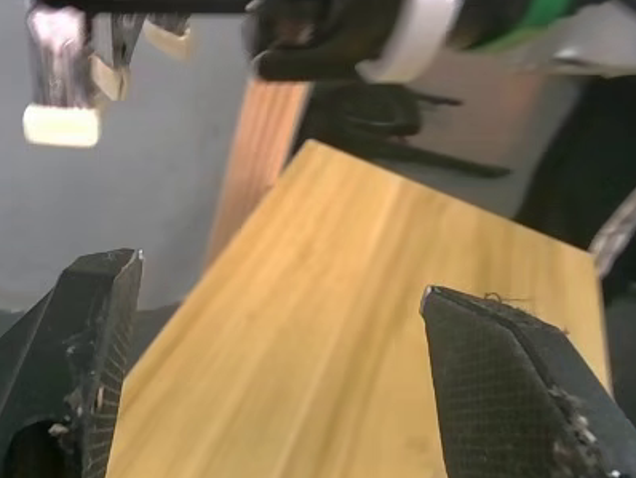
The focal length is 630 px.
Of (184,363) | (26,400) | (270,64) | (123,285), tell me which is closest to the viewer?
(26,400)

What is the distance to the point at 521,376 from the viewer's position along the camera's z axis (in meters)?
0.076

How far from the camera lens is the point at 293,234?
0.536 m

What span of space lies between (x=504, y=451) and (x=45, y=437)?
0.053 m

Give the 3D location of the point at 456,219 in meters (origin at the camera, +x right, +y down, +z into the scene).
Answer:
(0.123, -0.017, 0.596)

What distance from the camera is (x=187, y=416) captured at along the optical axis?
14.20 inches

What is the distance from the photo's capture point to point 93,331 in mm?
69

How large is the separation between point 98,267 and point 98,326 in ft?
0.045

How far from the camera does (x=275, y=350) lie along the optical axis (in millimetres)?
416

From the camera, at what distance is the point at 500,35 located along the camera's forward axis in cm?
17.3

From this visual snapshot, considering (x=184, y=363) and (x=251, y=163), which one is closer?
(x=184, y=363)

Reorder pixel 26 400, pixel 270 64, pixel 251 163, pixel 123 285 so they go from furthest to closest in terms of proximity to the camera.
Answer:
pixel 251 163 → pixel 270 64 → pixel 123 285 → pixel 26 400

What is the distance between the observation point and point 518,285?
0.525m

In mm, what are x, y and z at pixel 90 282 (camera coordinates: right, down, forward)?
(-29, 5, 77)

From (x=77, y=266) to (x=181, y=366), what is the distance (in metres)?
0.322

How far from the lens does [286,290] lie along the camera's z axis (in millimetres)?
471

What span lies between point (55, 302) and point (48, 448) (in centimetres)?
1.9

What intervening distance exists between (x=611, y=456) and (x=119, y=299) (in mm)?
57

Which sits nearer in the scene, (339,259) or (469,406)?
(469,406)

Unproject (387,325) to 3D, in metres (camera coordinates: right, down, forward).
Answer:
(0.047, 0.061, 0.455)

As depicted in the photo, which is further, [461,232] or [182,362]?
[461,232]

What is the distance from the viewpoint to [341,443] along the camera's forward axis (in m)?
0.364
